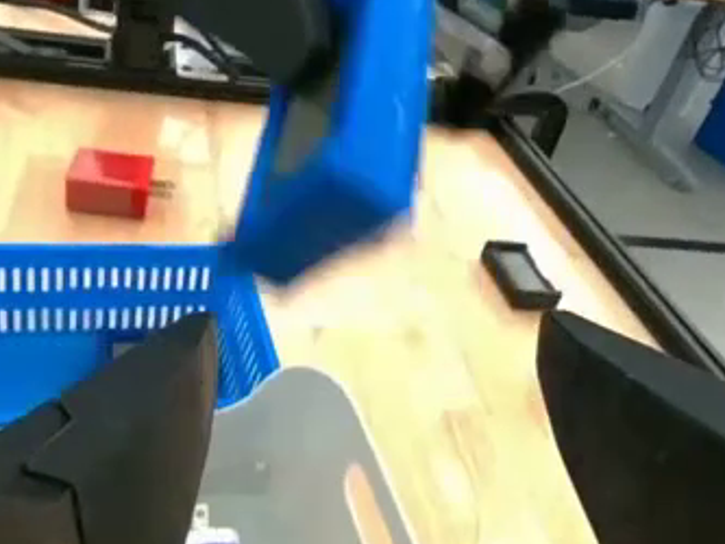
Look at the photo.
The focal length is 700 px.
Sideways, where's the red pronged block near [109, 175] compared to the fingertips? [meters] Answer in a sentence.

Relative to the jaws, the side-to-side position of the red pronged block near [109, 175] is 0.144 m left.

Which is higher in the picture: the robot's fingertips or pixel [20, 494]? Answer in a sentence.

The robot's fingertips are higher in the picture.

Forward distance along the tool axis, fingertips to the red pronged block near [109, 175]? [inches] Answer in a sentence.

In the gripper's forward direction, the gap from the tips to the red pronged block near [109, 175] measures 14.0 in.

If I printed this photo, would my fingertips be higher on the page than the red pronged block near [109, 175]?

No.

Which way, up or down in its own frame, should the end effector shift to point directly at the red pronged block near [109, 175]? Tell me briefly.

Move the gripper down.

